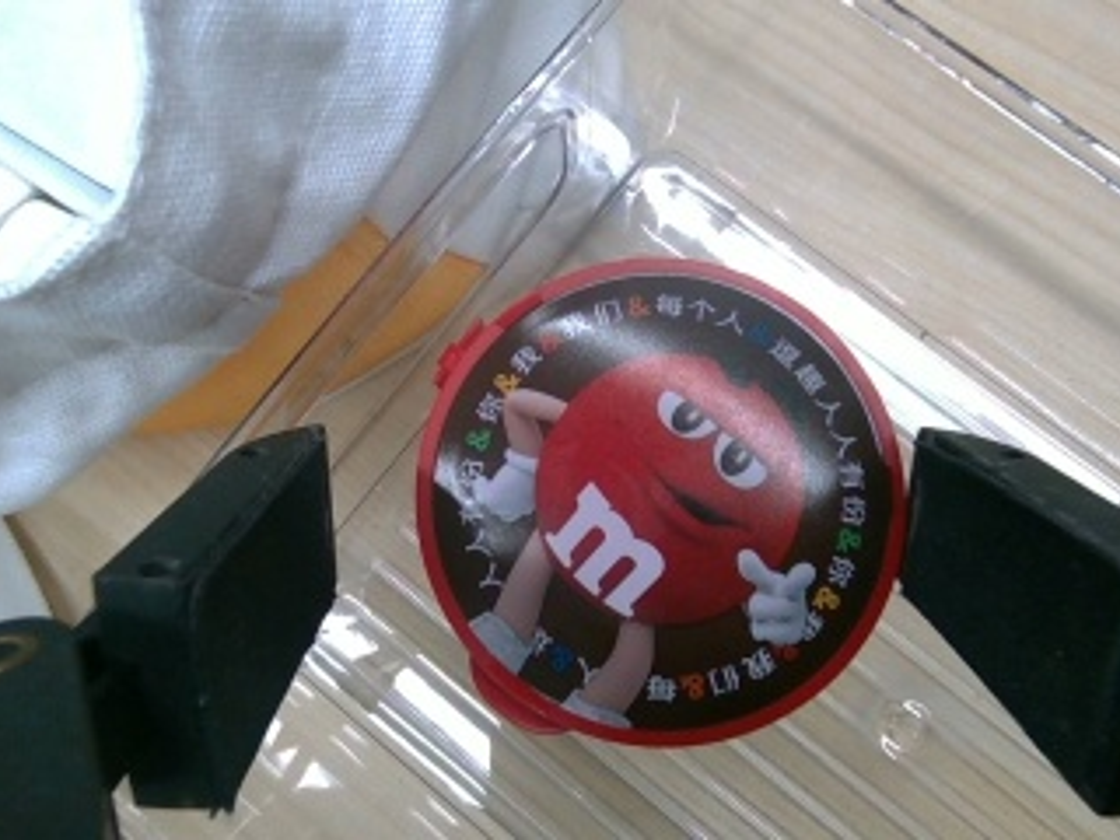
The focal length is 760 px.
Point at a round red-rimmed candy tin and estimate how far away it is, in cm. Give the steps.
Location: (659, 491)
Edge pixels: (418, 502), (901, 502)
Span in the image = 901 - 418 = 483 px
True span ~ 5.7 cm
Depth = focal length * true span / span in the image = 760 * 5.7 / 483 = 9.0 cm
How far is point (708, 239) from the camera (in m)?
0.185
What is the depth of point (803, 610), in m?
0.096
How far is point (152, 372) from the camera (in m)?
0.101
